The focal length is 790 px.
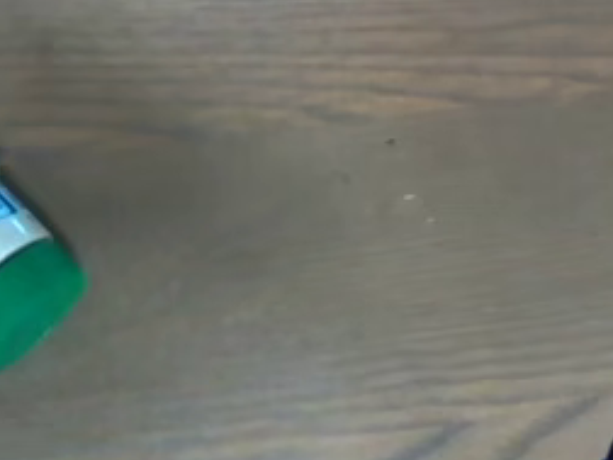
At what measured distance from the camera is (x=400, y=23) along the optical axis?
0.512 meters

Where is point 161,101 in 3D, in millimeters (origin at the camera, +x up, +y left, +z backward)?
(75, 85, -454)

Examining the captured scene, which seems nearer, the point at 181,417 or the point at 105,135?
the point at 181,417

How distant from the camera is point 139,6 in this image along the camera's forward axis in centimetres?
47.2

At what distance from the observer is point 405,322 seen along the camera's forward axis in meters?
0.444

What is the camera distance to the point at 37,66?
17.44 inches

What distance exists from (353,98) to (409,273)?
11.2 centimetres

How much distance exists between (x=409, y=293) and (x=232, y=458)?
0.437 ft

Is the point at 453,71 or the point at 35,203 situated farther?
the point at 453,71

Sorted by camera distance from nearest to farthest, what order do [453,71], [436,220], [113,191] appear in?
[113,191]
[436,220]
[453,71]

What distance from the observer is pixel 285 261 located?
0.439 metres

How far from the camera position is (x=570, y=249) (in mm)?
483

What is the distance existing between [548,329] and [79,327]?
0.259 metres

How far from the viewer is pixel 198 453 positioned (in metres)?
0.394

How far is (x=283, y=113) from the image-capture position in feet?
1.542

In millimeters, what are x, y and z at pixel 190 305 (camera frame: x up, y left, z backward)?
(-40, 62, -418)

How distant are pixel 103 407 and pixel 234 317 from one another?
82 mm

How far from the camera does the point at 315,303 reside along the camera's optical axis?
0.435 meters

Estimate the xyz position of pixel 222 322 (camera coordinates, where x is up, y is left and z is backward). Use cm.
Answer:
(-4.9, 4.5, -41.9)

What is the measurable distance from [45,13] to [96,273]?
166 millimetres

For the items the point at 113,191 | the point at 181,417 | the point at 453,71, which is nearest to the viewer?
the point at 181,417

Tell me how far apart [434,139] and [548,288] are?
108 millimetres
